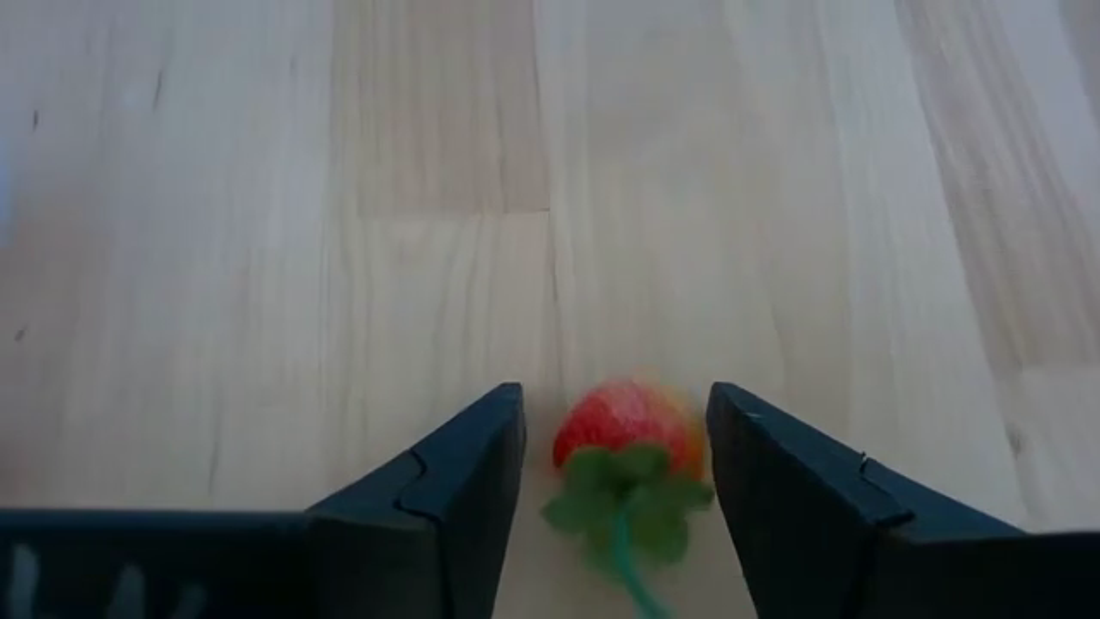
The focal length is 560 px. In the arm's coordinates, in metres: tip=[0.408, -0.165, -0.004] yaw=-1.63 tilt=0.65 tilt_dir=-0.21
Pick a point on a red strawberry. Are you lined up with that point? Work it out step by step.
Red strawberry: pixel (628, 429)
Going straight down, the gripper lands at: (606, 411)
Gap right in the picture ≈ 0.002 m
Gap up in the picture ≈ -0.005 m
Picture right, in the arm's axes = (cos(yaw), sin(yaw)) = (cos(-1.63), sin(-1.63)) = (-0.059, -0.998)
Picture up, in the arm's axes = (-sin(yaw), cos(yaw)) = (0.998, -0.059)
Move = gap right × picture right + gap up × picture up = 0.002 × (-0.059, -0.998) + (-0.005) × (0.998, -0.059) = (-0.005, -0.002) m
Goal = tip + move = (0.408, -0.165) + (-0.005, -0.002) = (0.403, -0.167) m
Length of the move = √((-0.005)² + (-0.002)²) = 0.005 m
Lined up (within 0.02 m)? 0.005 < 0.02, so yes
